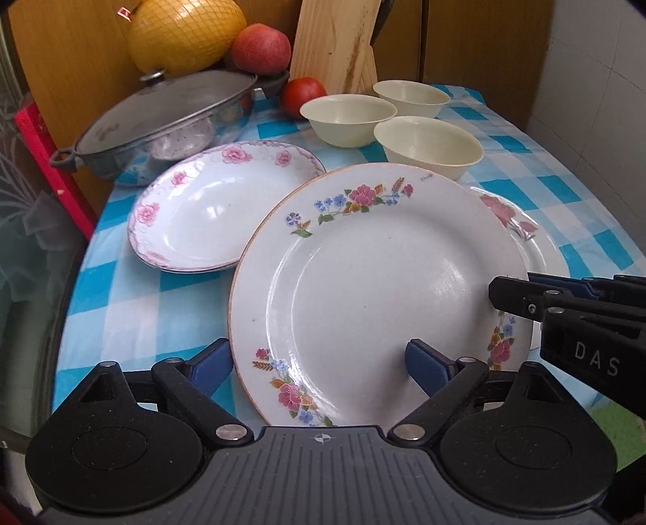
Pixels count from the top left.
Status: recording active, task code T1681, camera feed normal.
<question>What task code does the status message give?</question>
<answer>The task code is T1681.</answer>
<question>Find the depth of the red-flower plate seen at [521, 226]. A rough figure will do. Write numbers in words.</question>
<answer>Twenty-three centimetres.</answer>
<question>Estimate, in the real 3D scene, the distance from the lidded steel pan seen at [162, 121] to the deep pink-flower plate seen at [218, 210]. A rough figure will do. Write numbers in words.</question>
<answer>Twelve centimetres.</answer>
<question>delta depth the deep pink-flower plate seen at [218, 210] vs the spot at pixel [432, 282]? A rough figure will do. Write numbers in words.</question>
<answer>Ten centimetres.</answer>
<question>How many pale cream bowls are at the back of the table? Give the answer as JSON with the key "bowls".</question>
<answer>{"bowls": 3}</answer>
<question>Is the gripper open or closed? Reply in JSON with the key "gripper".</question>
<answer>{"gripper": "open"}</answer>
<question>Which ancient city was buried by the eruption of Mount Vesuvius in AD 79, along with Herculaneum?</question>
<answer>Pompeii</answer>
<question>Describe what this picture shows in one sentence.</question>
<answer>A black gripper is in front of a table with a blue and white checked cloth, holding flower-patterned plates, pale bowls, a lidded metal pan and some fruit.</answer>
